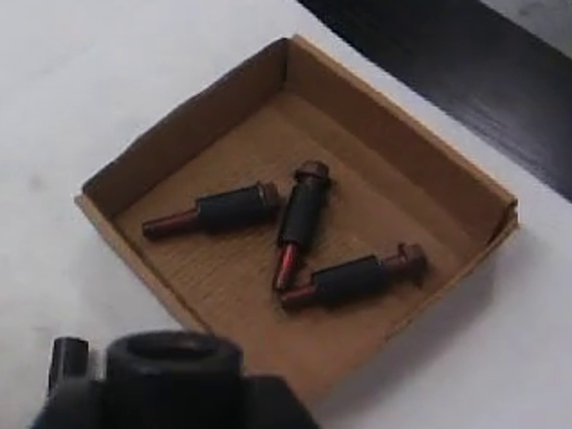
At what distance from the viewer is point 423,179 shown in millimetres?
471

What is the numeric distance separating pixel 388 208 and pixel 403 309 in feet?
0.186

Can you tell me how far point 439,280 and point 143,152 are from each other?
16.6 cm

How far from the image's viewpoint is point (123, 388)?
0.106 metres

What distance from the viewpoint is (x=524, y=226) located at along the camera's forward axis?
47.1 centimetres

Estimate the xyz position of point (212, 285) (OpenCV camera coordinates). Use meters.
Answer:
(-0.038, 0.037, 0.459)

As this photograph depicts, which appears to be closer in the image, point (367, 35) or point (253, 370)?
point (253, 370)

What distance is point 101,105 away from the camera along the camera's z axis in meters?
0.516

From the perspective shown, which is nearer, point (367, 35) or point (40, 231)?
point (40, 231)

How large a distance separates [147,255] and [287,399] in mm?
367

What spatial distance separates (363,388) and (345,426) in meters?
0.020

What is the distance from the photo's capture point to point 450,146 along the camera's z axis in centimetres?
44.6

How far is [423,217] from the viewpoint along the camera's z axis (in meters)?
0.472

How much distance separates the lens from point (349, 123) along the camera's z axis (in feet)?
1.617

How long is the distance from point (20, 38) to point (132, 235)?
16.5cm

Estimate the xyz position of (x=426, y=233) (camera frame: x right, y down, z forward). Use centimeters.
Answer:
(7.2, 1.0, 46.8)

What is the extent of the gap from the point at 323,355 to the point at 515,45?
0.715 ft

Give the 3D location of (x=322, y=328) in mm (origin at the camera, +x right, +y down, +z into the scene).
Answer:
(18, 57, 446)

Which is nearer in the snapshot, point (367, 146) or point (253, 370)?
point (253, 370)

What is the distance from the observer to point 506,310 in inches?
17.71

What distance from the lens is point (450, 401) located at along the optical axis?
1.408 feet
